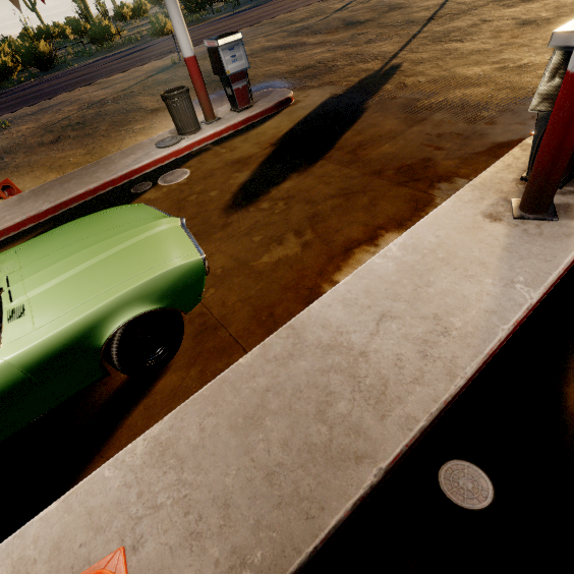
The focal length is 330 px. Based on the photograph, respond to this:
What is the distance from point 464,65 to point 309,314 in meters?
8.90

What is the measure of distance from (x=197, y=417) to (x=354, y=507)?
1353 millimetres

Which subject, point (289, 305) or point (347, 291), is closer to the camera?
point (347, 291)

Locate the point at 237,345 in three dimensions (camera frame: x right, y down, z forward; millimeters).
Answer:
(-508, 608, 3362)

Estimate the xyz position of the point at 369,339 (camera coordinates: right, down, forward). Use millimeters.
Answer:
(736, 468, 2867)

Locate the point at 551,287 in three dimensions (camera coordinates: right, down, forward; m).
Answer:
(2.48, 0.01, 3.02)

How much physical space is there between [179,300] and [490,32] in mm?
12406

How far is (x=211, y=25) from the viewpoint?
70.5ft

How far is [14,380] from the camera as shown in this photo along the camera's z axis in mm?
2501

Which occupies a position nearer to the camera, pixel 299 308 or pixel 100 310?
pixel 100 310

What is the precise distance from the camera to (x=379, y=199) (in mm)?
4743

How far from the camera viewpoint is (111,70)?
16.2 m

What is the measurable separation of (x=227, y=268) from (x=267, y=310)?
102cm

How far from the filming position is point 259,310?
3649mm

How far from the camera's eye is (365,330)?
2.94 meters

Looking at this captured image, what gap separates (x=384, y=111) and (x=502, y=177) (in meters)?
3.84

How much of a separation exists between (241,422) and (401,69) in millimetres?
10051

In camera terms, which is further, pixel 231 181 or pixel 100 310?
pixel 231 181

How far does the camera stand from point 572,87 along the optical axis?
2741mm

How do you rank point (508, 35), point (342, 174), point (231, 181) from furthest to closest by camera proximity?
1. point (508, 35)
2. point (231, 181)
3. point (342, 174)

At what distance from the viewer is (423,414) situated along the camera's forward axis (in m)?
2.33

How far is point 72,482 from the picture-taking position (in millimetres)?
2688

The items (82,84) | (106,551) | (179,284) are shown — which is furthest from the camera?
(82,84)
